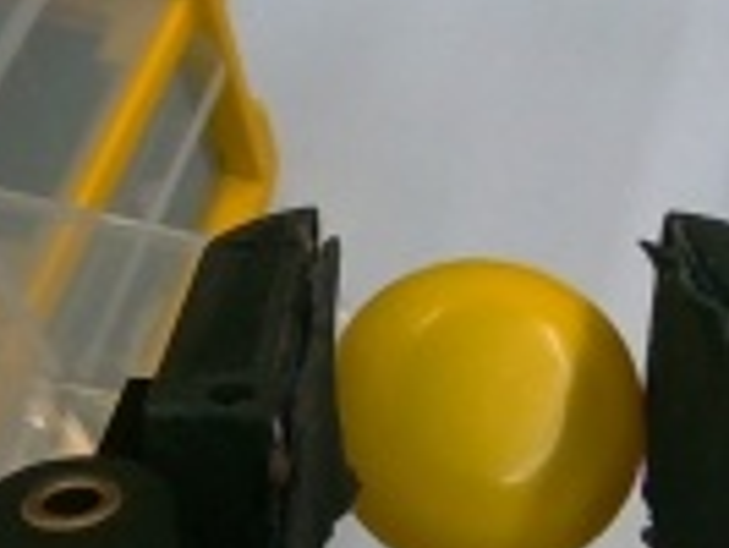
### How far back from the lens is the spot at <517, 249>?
Estimated at 43.8cm.

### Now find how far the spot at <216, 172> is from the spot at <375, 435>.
~34.0cm

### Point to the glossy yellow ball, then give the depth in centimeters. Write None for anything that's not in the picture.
<490, 419>, 8.9cm

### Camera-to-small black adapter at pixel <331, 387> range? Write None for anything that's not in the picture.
None

